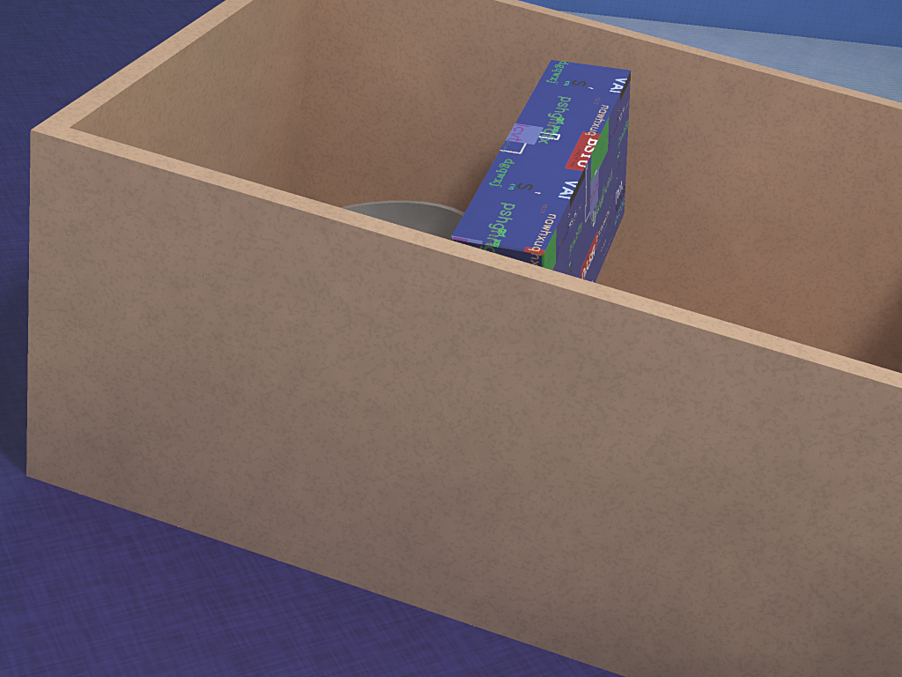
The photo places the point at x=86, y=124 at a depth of 21.0 inches.
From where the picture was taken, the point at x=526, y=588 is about 21.9 inches away.
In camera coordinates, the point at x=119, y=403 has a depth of 22.3 inches.
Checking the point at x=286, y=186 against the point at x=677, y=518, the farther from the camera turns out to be the point at x=286, y=186.
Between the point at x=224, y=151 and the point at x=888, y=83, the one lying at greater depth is the point at x=888, y=83.
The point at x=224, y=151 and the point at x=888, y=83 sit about 139.9 inches from each other.
